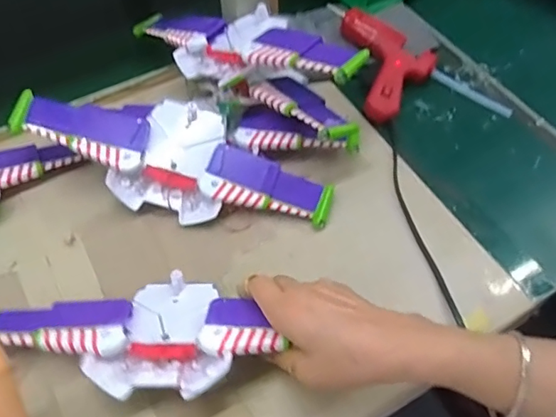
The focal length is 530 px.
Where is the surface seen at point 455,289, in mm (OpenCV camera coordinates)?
(151, 69, 451)

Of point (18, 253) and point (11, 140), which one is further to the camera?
point (11, 140)

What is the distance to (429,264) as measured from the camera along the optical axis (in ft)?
1.542

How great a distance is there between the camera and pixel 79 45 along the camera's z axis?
1.298m

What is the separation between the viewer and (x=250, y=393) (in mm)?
404

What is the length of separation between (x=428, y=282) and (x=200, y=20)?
36.7cm

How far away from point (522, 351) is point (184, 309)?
246mm

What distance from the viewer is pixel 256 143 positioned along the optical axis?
0.511m

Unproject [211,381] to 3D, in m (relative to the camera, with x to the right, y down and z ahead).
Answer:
(-0.047, 0.121, 0.369)

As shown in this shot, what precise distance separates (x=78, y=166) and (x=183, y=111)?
120 mm

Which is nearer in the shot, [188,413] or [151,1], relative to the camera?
[188,413]

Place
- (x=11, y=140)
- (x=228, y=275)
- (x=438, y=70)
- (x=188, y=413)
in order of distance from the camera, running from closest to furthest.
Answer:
1. (x=188, y=413)
2. (x=228, y=275)
3. (x=11, y=140)
4. (x=438, y=70)

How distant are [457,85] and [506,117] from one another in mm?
67

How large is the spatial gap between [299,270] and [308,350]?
0.404 ft

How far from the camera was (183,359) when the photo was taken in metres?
0.384

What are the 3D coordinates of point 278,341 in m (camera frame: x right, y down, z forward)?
(0.000, 0.095, 0.378)

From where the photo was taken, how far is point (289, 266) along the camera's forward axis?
469 mm

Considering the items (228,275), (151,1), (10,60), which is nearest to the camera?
(228,275)

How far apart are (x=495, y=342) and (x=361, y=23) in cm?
39.6

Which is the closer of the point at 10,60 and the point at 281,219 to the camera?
the point at 281,219

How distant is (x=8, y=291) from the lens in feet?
1.485

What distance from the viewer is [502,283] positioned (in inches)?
17.97

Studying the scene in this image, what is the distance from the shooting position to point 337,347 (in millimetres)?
337
